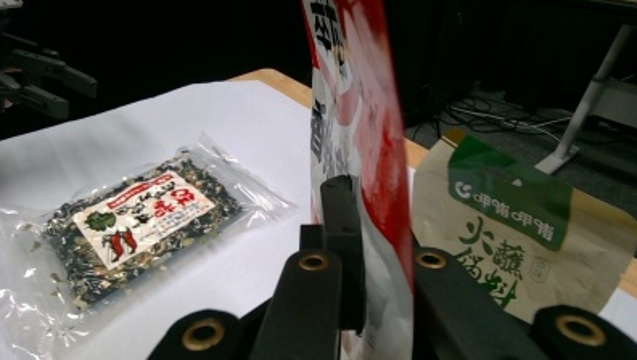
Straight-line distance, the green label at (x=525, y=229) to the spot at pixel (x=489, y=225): 2 centimeters.
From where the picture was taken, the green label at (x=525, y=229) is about 20 centimeters away.
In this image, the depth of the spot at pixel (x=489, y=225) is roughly 22 centimeters.
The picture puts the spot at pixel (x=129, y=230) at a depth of 37 centimeters.
